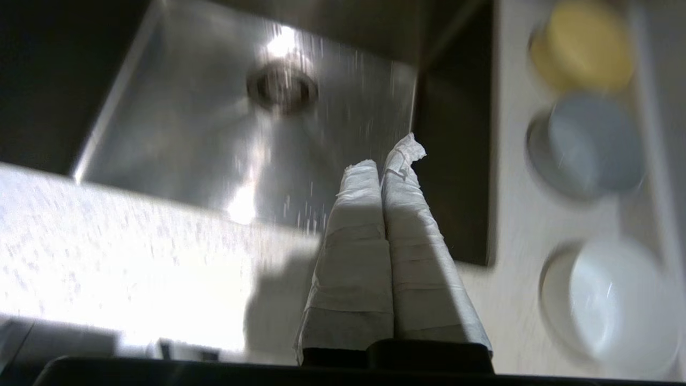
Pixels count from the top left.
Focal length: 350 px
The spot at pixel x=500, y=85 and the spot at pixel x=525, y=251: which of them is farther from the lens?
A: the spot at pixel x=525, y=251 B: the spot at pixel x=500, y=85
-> B: the spot at pixel x=500, y=85
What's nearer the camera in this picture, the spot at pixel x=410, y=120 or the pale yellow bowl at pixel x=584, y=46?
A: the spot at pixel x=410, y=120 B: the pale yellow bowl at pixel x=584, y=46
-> B: the pale yellow bowl at pixel x=584, y=46
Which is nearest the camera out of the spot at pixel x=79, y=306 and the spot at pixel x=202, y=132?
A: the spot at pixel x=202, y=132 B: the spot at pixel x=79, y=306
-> B: the spot at pixel x=79, y=306
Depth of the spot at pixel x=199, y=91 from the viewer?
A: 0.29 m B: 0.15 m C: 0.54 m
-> C: 0.54 m
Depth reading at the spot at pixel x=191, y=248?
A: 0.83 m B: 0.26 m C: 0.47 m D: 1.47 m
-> B: 0.26 m
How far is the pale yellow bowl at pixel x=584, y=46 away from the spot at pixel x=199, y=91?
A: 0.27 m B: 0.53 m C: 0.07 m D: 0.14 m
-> B: 0.53 m
